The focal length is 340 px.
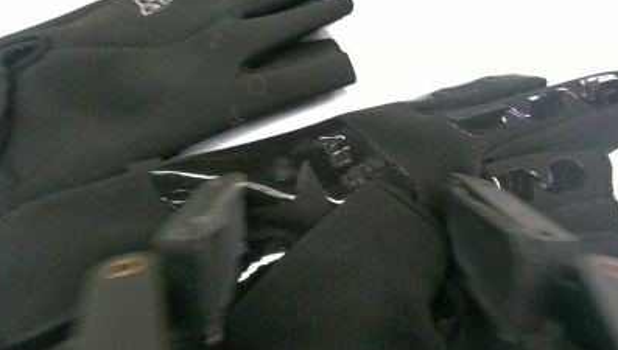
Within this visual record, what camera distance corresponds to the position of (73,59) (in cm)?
10.2

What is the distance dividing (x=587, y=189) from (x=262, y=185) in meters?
0.095

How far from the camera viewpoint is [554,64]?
0.146 meters

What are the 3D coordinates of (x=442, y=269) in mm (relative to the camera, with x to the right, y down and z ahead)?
(35, 25, 88)

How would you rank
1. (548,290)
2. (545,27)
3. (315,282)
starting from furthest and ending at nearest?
(545,27) > (315,282) > (548,290)

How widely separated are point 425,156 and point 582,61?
0.107 meters

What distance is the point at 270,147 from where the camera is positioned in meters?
0.103

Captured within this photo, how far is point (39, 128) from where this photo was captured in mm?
99

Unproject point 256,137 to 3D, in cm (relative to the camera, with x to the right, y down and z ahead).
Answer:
(-1.8, -1.2, 11.3)

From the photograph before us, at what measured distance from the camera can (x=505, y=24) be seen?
15.5 cm

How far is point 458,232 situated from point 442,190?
15mm

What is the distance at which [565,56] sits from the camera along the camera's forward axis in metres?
0.148

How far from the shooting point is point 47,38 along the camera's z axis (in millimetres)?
105

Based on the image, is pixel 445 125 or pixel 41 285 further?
pixel 445 125

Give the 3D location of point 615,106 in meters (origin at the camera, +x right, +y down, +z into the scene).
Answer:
(0.096, -0.021, 0.103)

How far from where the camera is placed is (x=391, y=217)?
0.305 ft

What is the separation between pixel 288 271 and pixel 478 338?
4.9 centimetres

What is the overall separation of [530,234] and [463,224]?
2.0 centimetres

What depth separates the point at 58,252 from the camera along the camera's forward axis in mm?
89

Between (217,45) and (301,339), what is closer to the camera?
(301,339)

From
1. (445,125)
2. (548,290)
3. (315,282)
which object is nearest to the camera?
(548,290)

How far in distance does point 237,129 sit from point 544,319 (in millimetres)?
96

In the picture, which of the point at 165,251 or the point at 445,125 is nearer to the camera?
the point at 165,251
